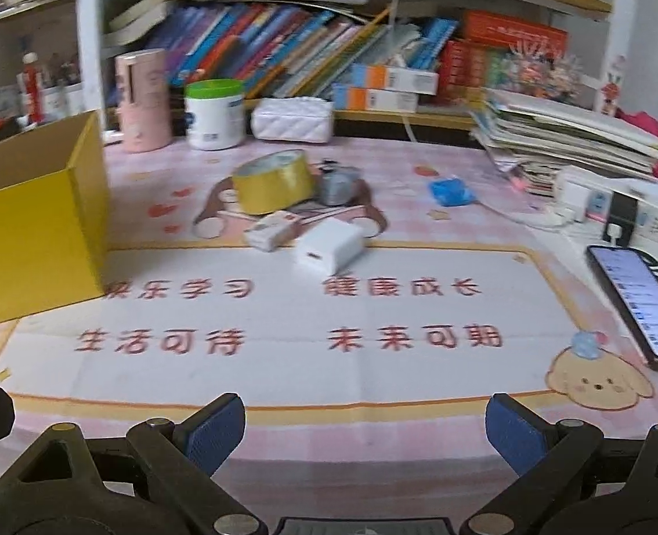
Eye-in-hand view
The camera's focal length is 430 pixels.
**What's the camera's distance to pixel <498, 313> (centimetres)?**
Roughly 35.1 centimetres.

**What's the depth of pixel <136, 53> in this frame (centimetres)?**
Roughly 58.4 centimetres.

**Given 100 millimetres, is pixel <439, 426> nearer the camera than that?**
No.

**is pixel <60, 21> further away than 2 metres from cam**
No.

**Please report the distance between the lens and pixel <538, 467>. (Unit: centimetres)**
Roughly 6.7 centimetres.

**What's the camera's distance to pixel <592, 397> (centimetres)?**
Roughly 27.1 centimetres.

